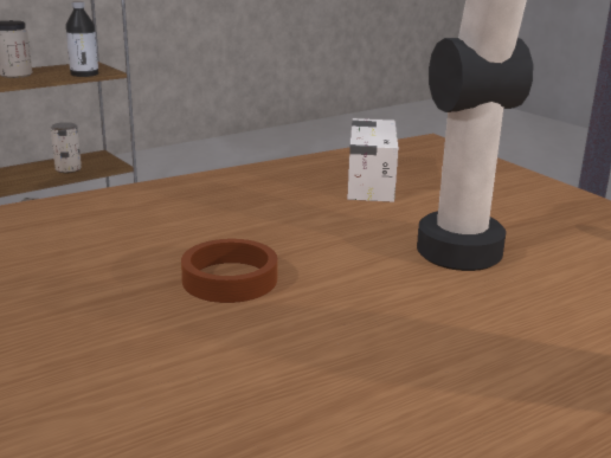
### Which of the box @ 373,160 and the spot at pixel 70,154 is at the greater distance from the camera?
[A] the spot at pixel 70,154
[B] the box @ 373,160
A

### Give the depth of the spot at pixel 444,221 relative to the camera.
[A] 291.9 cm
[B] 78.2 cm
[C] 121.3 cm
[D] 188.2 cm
B

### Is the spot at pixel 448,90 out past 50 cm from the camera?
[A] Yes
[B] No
A

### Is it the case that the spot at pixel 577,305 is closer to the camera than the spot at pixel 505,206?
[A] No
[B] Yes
B

